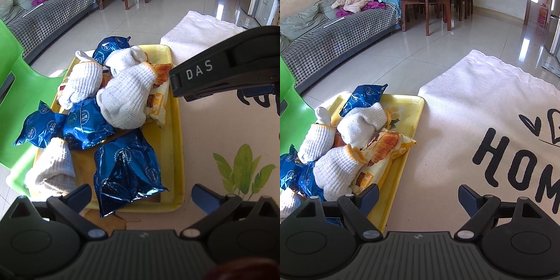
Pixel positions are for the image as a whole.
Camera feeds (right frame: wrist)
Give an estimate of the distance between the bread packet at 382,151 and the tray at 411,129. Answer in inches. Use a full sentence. The tray at 411,129 lies at a distance from the bread packet at 382,151 of about 3.8 in.
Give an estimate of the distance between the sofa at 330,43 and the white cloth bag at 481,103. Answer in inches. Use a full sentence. The white cloth bag at 481,103 lies at a distance from the sofa at 330,43 of about 45.8 in.
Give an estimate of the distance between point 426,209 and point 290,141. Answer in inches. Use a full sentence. Point 290,141 lies at a distance from point 426,209 of about 15.9 in.
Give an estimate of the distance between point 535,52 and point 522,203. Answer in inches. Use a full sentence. Point 522,203 lies at a distance from point 535,52 of about 77.5 in.
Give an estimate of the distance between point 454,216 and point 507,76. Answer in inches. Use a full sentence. Point 507,76 lies at a distance from point 454,216 of about 14.4 in.
